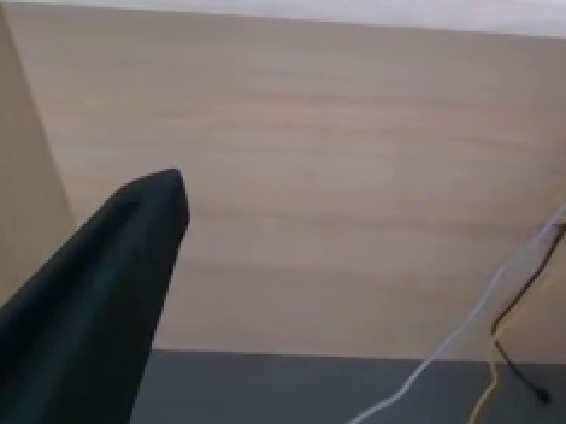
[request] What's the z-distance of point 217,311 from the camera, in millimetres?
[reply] about 1218 millimetres
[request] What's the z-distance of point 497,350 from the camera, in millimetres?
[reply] about 1202 millimetres
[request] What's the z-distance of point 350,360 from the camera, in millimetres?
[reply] about 1262 millimetres
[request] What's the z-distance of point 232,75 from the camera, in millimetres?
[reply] about 916 millimetres
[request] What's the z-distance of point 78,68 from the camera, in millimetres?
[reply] about 939 millimetres
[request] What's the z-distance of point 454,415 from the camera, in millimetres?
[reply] about 1178 millimetres
